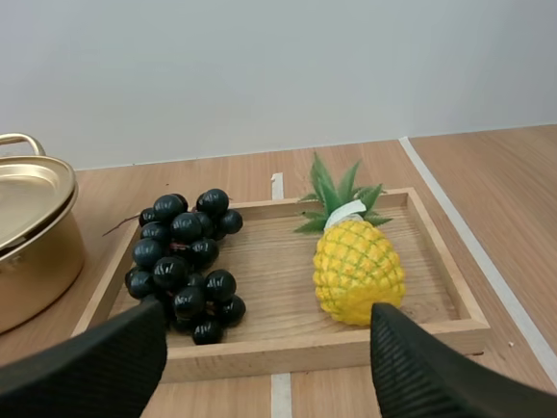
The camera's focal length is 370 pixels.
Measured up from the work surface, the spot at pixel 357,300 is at 4 cm.
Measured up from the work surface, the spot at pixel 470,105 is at 4 cm.
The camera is 22 cm above the work surface.
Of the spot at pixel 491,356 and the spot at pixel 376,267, the spot at pixel 491,356 is lower.
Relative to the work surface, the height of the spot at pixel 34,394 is 16 cm.
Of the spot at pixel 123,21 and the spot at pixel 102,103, the spot at pixel 123,21 is higher.
